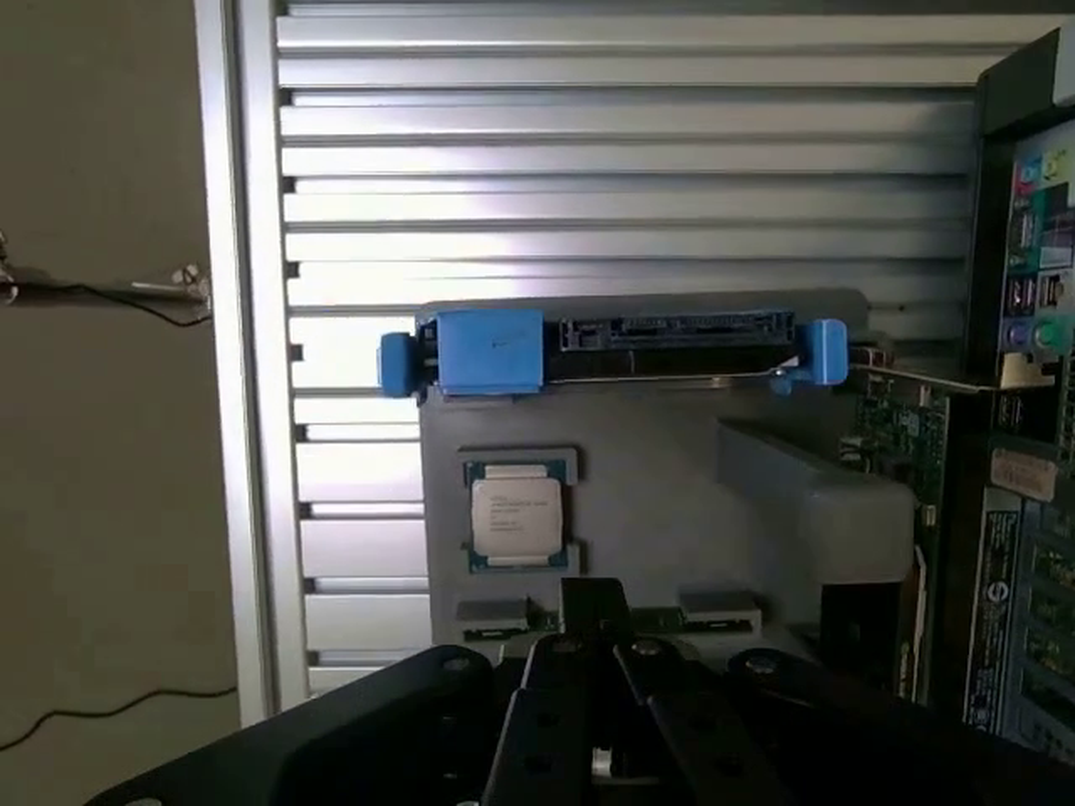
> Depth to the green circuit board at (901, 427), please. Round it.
26cm.
